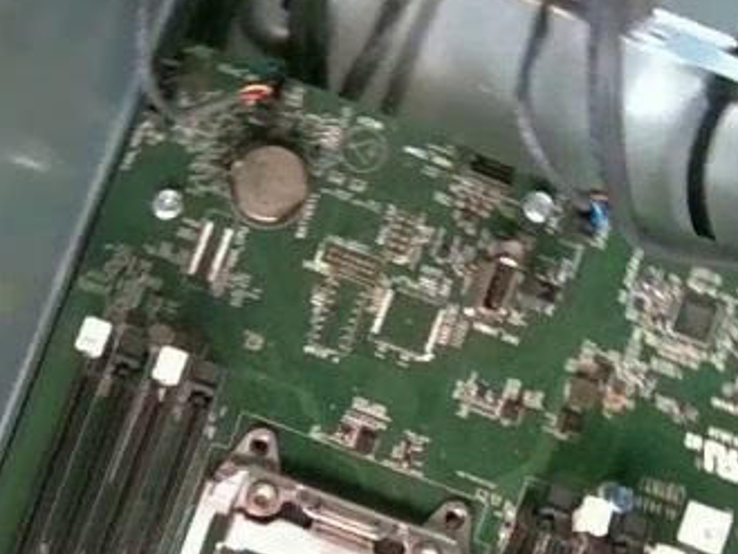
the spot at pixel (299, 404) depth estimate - 24 cm
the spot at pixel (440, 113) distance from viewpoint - 27 cm
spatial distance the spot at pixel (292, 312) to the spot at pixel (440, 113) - 7 cm
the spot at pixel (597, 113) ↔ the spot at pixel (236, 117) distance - 10 cm
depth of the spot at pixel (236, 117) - 24 cm
